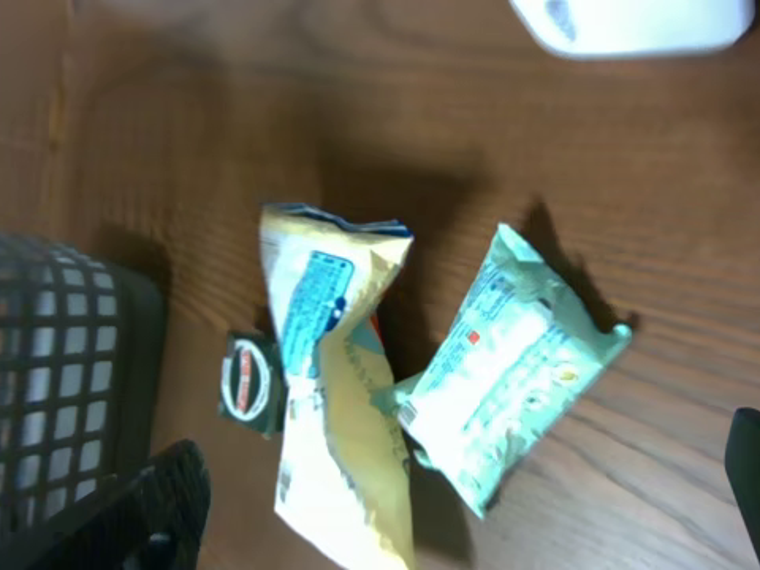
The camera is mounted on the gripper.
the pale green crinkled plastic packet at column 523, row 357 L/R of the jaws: right
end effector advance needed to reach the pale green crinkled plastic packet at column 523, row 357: 12 centimetres
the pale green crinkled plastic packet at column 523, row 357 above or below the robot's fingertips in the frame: above
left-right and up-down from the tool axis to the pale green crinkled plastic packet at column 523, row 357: right 3 centimetres, down 5 centimetres
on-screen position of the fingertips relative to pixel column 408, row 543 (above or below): above
